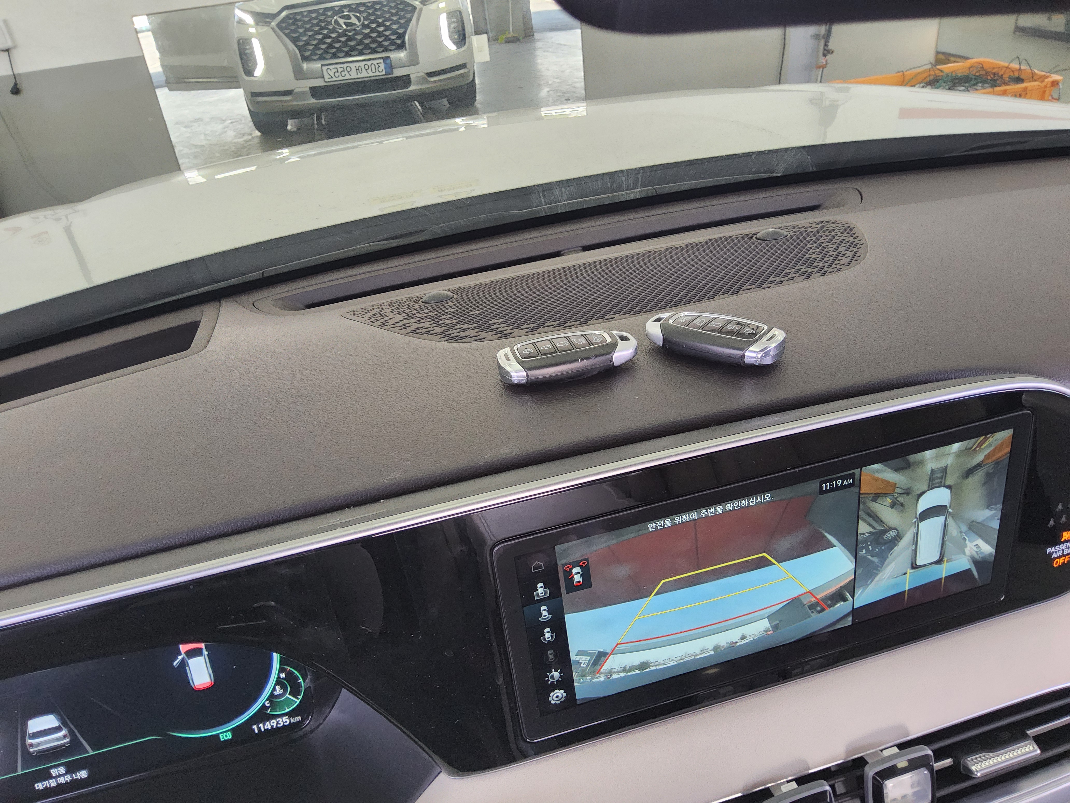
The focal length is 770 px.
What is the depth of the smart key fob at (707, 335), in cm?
43.2
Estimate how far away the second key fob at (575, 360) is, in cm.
43.1
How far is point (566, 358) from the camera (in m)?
0.423
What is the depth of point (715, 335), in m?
0.424
